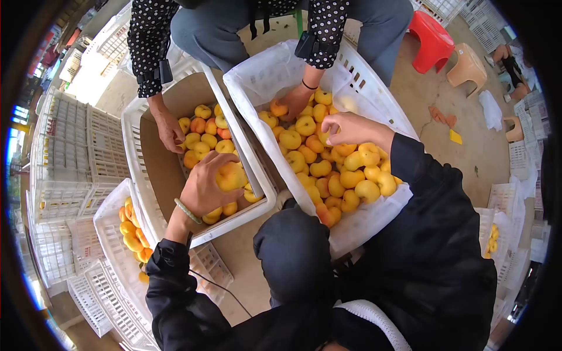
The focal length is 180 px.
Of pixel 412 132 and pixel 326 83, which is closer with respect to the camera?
pixel 412 132

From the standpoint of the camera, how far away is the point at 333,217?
46.1 cm

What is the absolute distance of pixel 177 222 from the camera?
0.781 ft

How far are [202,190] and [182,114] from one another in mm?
586

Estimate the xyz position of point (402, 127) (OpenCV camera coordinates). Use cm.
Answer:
(31.1, -13.7, 37.4)

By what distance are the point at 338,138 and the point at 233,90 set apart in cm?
25.9

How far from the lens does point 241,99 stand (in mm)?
368

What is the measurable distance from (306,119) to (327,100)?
0.339 ft

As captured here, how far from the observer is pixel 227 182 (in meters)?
0.291

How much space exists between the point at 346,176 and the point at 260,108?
381 millimetres

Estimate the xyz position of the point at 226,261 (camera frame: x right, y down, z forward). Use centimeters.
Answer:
(-22.9, 34.1, 67.3)

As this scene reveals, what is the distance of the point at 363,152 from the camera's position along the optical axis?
18.19 inches

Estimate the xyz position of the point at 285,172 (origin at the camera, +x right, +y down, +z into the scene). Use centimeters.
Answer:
(0.7, -1.6, 36.6)

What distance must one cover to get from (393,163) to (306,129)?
38.2cm

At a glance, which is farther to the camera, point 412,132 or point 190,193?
point 412,132

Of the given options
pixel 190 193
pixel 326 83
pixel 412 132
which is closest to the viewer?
pixel 190 193

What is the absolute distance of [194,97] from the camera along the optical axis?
2.100 feet

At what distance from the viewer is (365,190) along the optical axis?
0.448 meters

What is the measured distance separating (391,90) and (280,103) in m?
0.576

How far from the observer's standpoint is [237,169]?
304 mm

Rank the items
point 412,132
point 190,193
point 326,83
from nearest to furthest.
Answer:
point 190,193
point 412,132
point 326,83

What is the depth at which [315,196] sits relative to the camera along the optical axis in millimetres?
502
